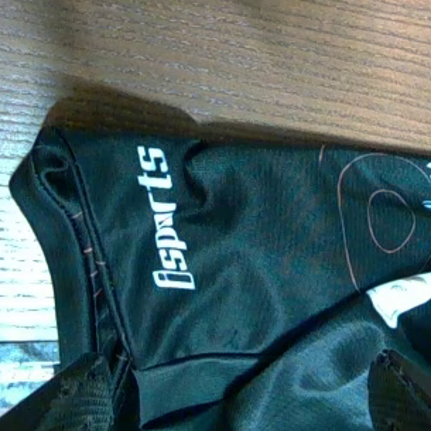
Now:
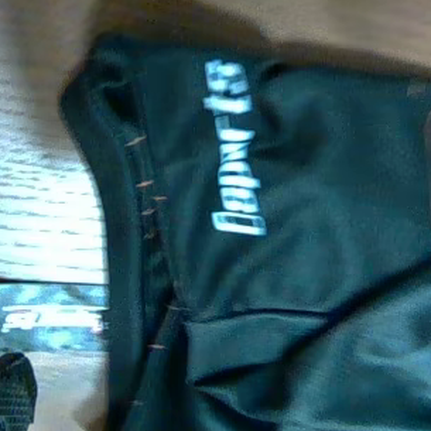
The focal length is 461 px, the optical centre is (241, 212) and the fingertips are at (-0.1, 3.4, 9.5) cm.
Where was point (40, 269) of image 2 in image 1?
out of view
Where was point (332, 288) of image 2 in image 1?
[264, 332]
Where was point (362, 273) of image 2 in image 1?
[288, 316]
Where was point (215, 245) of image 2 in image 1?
[154, 300]
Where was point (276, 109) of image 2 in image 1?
[201, 181]
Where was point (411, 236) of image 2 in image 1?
[330, 281]
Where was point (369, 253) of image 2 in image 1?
[292, 299]
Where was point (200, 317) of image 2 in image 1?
[146, 365]
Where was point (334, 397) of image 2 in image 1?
[275, 430]
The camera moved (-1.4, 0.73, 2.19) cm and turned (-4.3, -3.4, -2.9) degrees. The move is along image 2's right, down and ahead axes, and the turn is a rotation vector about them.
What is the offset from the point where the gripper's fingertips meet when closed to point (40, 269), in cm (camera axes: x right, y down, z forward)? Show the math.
Match in image 1: out of view, so can't triangulate
Depth ≈ 15.9 cm
Right of the camera = (x - centre x) * depth / focal length = (40 - 241) * 15.9 / 461 = -6.9 cm
Down from the camera = (y - centre y) * depth / focal length = (269 - 212) * 15.9 / 461 = 2.0 cm
Offset = (right, down, depth) - fingertips = (-6.9, 2.0, 15.9) - (-0.1, 3.4, 9.5) = (-6.8, -1.4, 6.4) cm
Would closing now pinch that exact spot? no
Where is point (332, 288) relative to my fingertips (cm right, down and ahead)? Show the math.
Match in image 1: (264, 332)
Lens distortion: small
Without the rotation = (264, 332) rotated by (4.3, 3.4, 2.9) degrees = (286, 298)
Parallax in x = 286 - 332 = -46 px
Pixels from centre = 286 - 241 = 45 px
Depth = (focal length * move right - pixels from centre * move ahead) / parallax = (461 * (-1.4) - 45 * 2.19) / (-46) = (-645.4 - 98.55) / (-46) = -743.95 / (-46) = 16.2 cm
Right of the camera = (x - centre x) * depth / focal length = (332 - 241) * 16.2 / 461 = 3.2 cm
Down from the camera = (y - centre y) * depth / focal length = (288 - 212) * 16.2 / 461 = 2.7 cm
Offset = (right, down, depth) - fingertips = (3.2, 2.7, 16.2) - (-0.1, 3.4, 9.5) = (3.3, -0.7, 6.7) cm
Would closing now pinch that exact spot? no
